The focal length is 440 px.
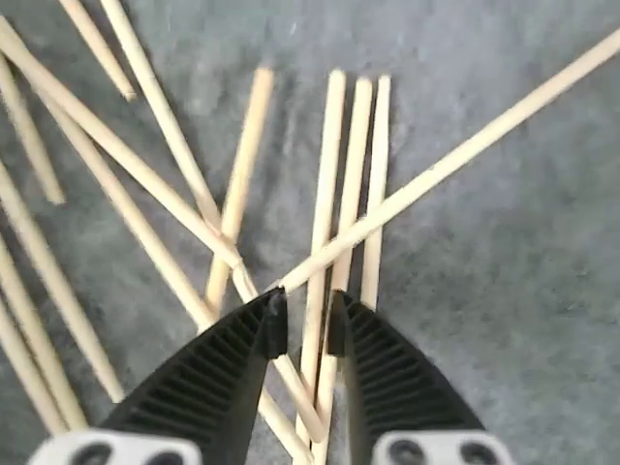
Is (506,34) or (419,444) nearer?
(419,444)

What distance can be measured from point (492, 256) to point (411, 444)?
9.5 centimetres

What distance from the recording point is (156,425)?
80mm

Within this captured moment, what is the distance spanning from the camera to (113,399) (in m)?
0.16

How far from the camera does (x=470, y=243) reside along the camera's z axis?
0.505 ft

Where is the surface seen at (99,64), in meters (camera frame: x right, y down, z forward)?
(-0.078, -0.059, 0.155)

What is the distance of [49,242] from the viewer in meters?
0.16

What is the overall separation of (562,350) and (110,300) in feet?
0.53

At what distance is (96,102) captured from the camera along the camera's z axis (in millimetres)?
155

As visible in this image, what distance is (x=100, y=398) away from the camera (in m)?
0.16

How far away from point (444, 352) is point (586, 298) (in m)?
0.05

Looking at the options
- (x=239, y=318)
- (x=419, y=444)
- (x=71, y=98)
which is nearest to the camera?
(x=419, y=444)

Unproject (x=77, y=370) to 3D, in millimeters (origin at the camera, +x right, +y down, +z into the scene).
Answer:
(-88, 50, 159)

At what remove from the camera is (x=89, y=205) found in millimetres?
156

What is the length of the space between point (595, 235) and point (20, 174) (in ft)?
0.67

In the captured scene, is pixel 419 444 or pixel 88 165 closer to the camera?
pixel 419 444

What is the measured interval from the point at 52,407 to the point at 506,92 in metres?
0.19

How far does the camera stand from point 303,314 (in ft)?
0.51

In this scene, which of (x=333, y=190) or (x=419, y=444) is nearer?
(x=419, y=444)

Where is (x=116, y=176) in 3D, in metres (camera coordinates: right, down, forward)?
(-0.072, -0.020, 0.156)

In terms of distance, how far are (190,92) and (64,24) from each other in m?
0.05

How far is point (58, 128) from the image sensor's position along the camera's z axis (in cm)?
15.6

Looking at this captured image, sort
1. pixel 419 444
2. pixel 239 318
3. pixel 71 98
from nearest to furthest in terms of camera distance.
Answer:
pixel 419 444
pixel 239 318
pixel 71 98
